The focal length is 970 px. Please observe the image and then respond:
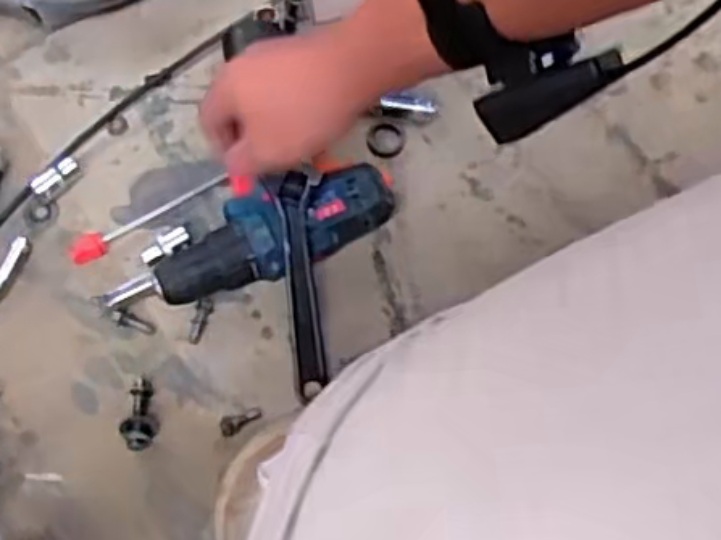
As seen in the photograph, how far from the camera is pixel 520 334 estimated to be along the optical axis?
24.4 cm

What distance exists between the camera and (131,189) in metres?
0.739

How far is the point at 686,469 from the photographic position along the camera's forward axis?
20.3 centimetres

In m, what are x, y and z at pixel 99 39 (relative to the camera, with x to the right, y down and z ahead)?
(-0.216, -0.191, 0.778)

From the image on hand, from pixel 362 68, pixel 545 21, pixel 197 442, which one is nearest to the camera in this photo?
pixel 545 21

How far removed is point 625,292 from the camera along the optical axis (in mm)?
244

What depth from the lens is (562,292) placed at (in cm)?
25.3

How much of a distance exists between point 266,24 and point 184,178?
0.447 ft

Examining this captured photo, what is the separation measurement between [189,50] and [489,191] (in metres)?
0.267

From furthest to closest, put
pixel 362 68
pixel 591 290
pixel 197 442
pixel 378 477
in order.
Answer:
pixel 197 442 > pixel 362 68 > pixel 591 290 > pixel 378 477

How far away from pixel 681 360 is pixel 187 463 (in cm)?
51.6

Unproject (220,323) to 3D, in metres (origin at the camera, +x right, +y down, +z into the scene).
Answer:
(-0.103, 0.039, 0.707)

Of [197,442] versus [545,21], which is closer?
[545,21]

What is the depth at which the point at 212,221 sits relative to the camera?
725mm

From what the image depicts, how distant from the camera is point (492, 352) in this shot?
0.797ft

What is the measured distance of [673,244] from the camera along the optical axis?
0.258 meters

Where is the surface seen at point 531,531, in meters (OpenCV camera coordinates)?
(0.033, 0.052, 0.198)

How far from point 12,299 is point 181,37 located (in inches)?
10.09

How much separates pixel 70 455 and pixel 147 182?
0.704ft

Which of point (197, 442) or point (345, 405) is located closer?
point (345, 405)

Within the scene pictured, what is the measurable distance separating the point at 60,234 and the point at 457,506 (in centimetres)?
57.6

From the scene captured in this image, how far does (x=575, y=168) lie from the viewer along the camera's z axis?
759mm
